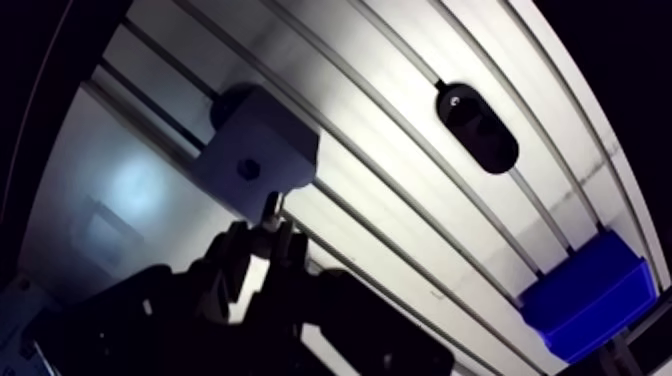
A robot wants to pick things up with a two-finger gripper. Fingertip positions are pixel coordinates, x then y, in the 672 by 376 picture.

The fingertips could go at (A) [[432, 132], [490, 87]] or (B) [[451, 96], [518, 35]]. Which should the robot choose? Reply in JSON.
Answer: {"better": "A", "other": "slips"}

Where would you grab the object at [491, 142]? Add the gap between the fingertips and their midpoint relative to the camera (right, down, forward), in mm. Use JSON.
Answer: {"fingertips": [[439, 139], [489, 87]], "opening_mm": 70, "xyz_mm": [122, -78, 334]}

